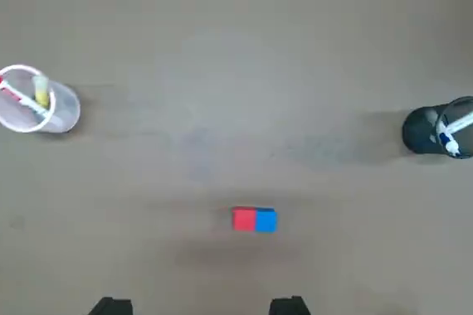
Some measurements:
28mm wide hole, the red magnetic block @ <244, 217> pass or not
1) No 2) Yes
1
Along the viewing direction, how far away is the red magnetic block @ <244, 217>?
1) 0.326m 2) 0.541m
2
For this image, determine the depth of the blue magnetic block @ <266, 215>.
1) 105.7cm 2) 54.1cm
2
